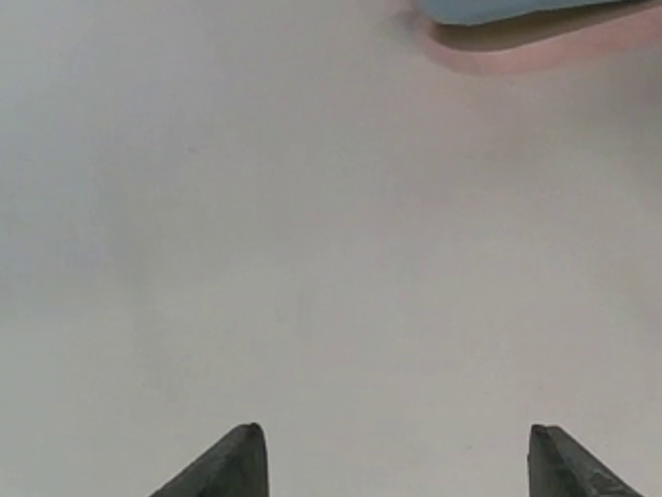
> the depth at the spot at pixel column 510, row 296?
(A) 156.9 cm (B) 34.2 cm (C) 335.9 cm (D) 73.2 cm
(B)
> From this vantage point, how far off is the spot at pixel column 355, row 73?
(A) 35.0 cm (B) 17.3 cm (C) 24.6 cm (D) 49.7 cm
(A)
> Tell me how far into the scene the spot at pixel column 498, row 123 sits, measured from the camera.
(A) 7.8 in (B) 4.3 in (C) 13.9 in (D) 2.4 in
(C)
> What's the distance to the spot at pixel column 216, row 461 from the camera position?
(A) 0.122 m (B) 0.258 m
(A)
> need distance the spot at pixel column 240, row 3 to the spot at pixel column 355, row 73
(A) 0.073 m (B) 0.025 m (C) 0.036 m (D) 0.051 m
(D)
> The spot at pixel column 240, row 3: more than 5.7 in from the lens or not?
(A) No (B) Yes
(B)
